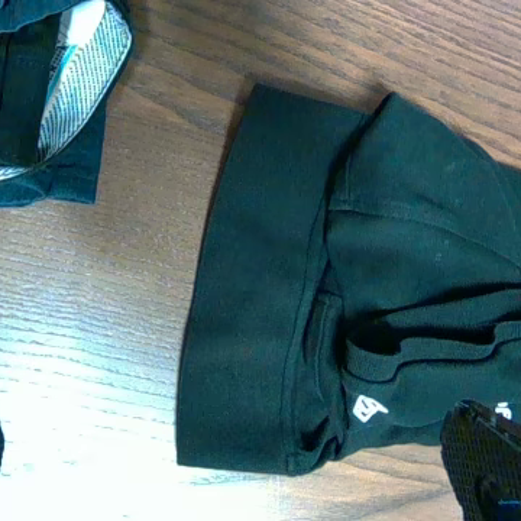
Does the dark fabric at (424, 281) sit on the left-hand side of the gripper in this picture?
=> No
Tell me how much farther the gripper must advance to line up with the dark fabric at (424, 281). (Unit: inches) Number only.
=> 6.8
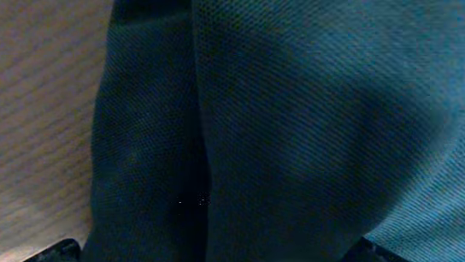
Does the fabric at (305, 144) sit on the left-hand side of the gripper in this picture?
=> No
